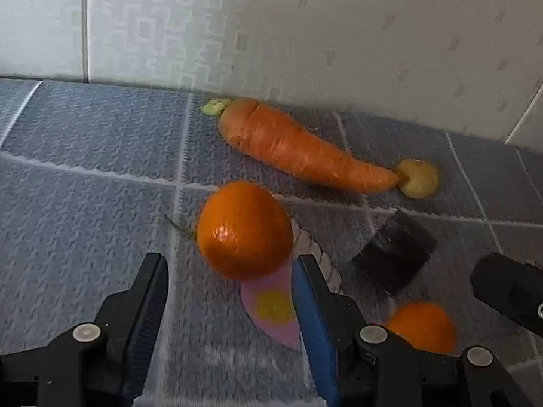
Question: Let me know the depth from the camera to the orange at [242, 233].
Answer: It's about 13.6cm away.

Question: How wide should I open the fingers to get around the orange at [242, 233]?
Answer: 3.7cm

